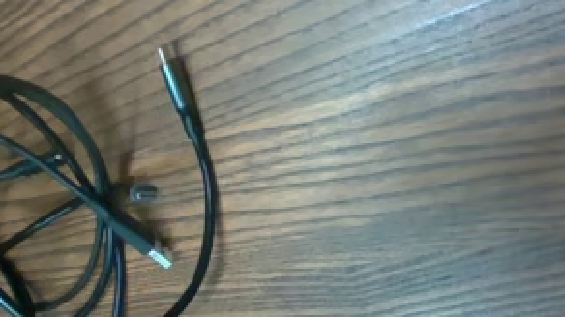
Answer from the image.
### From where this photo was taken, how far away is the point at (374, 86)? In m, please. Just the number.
0.263

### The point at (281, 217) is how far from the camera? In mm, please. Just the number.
286

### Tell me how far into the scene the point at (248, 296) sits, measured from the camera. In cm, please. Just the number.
29.8

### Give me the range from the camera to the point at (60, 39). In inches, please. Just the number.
12.0

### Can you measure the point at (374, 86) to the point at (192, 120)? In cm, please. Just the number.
8.2

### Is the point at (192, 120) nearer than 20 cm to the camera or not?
no

